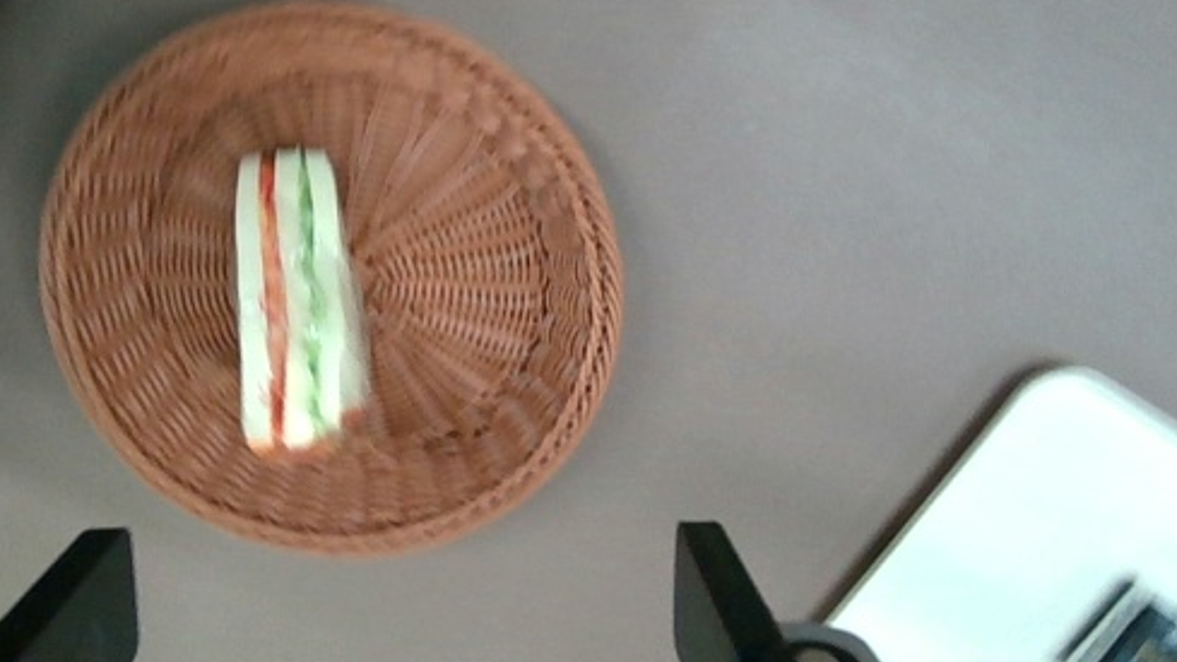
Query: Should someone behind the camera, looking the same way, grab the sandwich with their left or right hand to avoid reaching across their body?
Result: left
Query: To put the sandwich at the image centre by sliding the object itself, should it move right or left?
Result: right
